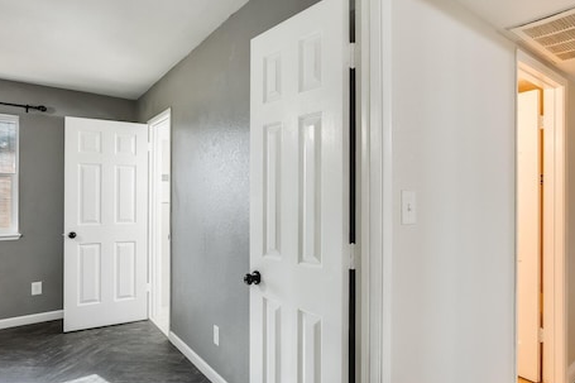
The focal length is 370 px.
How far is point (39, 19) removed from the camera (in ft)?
8.69

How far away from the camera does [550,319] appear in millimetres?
2345

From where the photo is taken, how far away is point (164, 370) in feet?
9.50

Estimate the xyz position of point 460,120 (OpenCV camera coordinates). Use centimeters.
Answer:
(78, -32, 159)

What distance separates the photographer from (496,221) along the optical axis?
69.4 inches

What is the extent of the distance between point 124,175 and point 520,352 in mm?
3973

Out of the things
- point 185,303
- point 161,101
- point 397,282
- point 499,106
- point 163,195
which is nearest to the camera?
point 397,282

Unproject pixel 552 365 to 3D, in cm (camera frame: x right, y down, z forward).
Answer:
(184, 121, 235)

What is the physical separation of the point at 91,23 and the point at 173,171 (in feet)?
4.13

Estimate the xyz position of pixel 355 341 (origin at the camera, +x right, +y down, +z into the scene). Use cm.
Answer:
(26, 56, 135)

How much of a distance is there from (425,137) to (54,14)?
97.3 inches

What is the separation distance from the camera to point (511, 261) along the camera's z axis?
6.04ft

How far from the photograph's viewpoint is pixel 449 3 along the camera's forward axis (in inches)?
61.1

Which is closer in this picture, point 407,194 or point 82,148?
point 407,194

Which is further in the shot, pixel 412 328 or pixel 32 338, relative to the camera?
pixel 32 338

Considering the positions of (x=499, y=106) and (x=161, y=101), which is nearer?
(x=499, y=106)

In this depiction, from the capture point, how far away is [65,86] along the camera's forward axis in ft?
13.8

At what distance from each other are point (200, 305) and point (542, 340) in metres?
2.50

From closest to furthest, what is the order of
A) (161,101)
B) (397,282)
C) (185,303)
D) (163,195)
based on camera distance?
(397,282) → (185,303) → (161,101) → (163,195)

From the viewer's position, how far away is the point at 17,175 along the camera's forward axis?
409cm

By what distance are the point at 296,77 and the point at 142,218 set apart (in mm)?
3153

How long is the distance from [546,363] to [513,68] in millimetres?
2025

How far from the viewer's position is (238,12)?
2.40 metres
